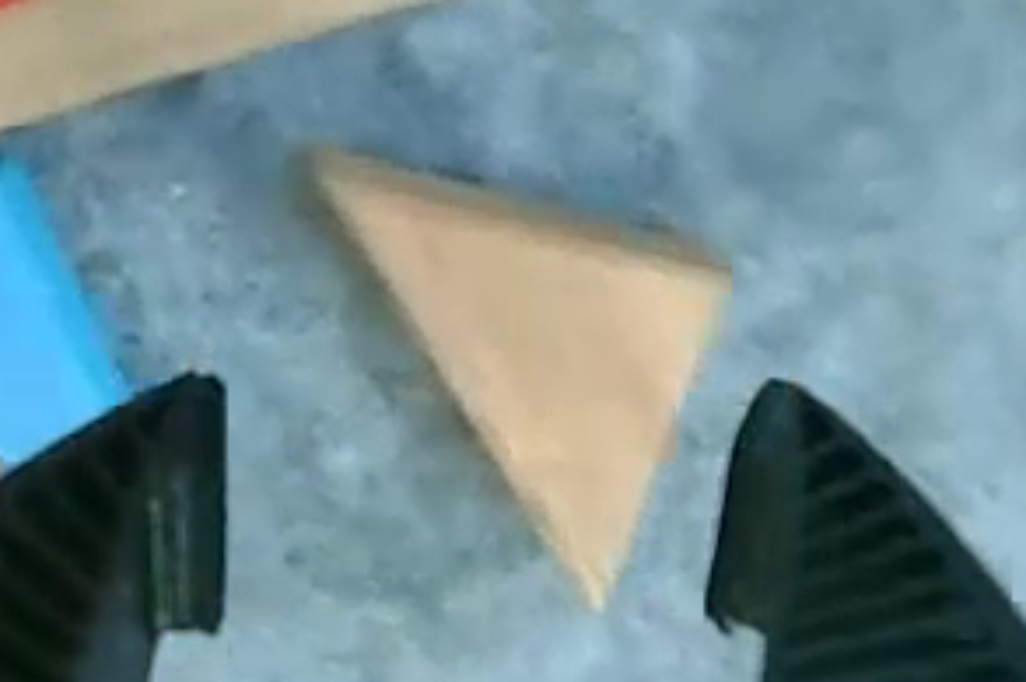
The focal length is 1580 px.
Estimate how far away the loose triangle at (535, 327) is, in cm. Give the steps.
Real size ≈ 2.3 cm
Edges: (446, 386), (675, 237)
Size in the image = √((675 − 446)² + (386 − 237)²) = 273 px
Distance = focal length × real size / size in the image = 1580 × 2.3 / 273 = 13.3 cm
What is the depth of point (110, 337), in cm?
13.7
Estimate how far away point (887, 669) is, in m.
0.09
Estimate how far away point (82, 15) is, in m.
0.12
